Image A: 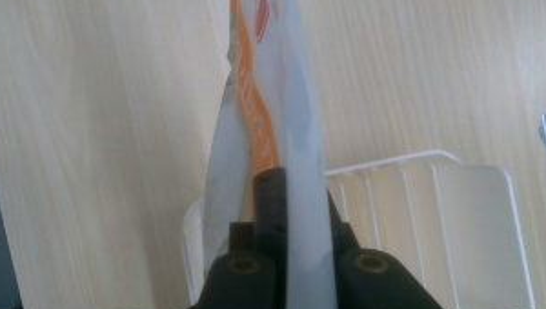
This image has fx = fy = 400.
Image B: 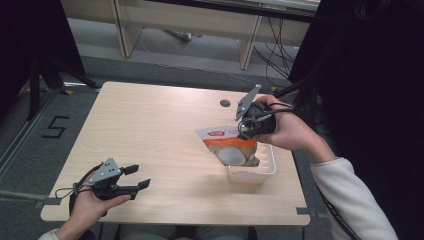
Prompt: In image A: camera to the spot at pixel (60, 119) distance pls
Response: 0.298 meters

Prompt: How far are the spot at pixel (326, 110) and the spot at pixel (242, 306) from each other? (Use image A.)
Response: 0.296 meters

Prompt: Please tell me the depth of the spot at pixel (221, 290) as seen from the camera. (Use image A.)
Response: 0.066 meters

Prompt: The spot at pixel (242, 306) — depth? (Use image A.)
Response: 0.062 meters

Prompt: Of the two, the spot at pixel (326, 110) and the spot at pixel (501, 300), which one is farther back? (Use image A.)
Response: the spot at pixel (326, 110)

